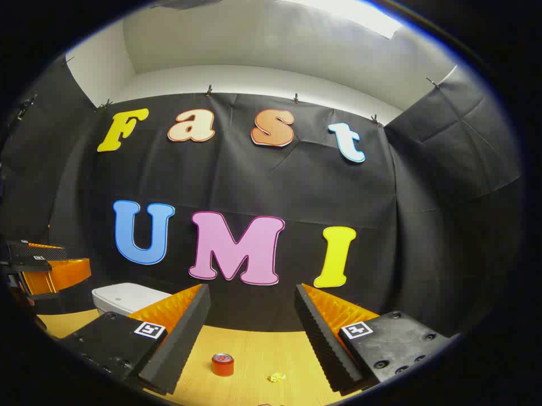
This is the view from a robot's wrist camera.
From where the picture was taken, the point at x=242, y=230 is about 66.5cm away.
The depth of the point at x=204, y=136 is 73.3cm.
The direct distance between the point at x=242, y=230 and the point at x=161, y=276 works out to 42.0cm.
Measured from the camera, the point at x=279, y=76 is 117.0cm away.
